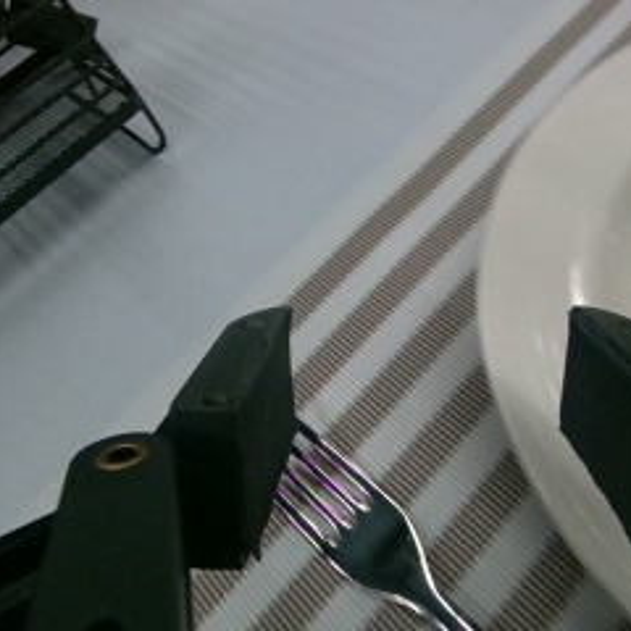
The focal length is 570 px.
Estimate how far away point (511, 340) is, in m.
0.138
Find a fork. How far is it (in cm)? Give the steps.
Location: (350, 519)
Opposite edges: (341, 571), (403, 510)
Apparent span = √((403 - 341)² + (571 - 510)²) = 87 px
Physical span ≈ 2.3 cm
Depth = focal length · physical span / apparent span = 570 · 2.3 / 87 = 15.1 cm
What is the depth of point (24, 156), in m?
0.212
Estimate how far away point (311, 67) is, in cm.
26.4
